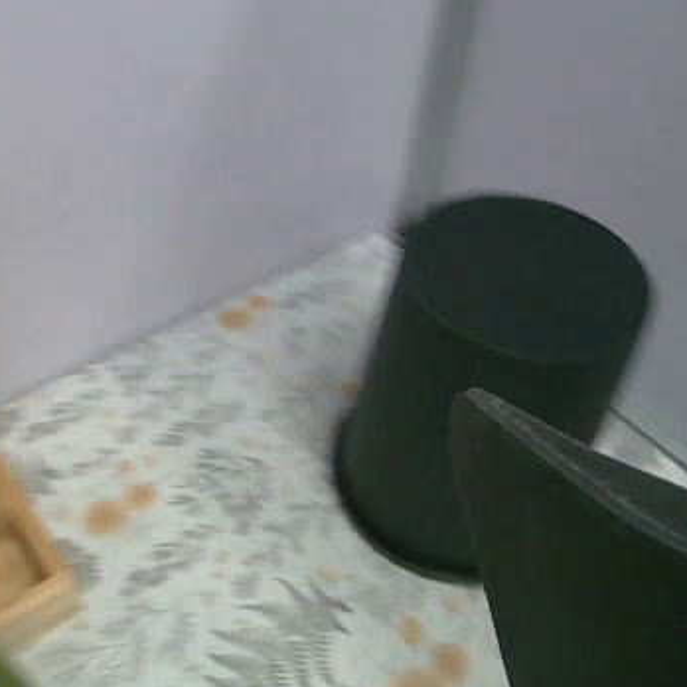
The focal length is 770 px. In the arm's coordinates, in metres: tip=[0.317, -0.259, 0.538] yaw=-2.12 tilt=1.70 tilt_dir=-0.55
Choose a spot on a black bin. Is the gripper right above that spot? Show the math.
Black bin: at (518, 301)
Spot straight below the gripper: below the picture
Offset right in the picture ~ 0.216 m
Offset up in the picture ~ 0.304 m
Picture right, in the arm's axes = (cos(yaw), sin(yaw)) = (cos(-2.12), sin(-2.12)) = (-0.522, -0.853)
Picture up, in the arm's axes = (-sin(yaw), cos(yaw)) = (0.853, -0.522)
Move = offset right * picture right + offset up * picture up = 0.216 * (-0.522, -0.853) + 0.304 * (0.853, -0.522) = (0.147, -0.343) m
New position = tip + move = (0.317, -0.259) + (0.147, -0.343) = (0.464, -0.602) m
Distance to move = sqrt(0.147**2 + (-0.343)**2) = 0.373 m
Lined up (within 0.02 m)? 0.373 >= 0.02, so no
